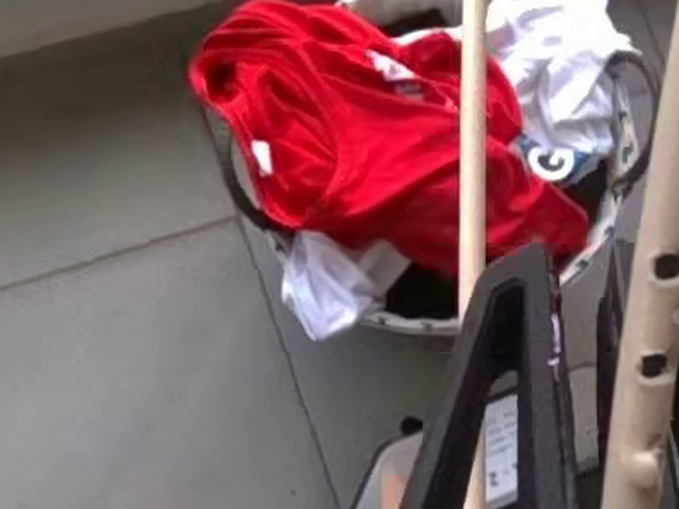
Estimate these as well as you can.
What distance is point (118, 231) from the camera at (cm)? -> 138.4 centimeters
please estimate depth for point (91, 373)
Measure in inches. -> 53.2 inches
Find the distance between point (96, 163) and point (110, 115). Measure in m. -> 0.062 meters
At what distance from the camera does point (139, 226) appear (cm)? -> 138.6 centimeters
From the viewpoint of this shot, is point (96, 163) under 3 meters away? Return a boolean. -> true
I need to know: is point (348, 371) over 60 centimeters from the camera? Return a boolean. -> true
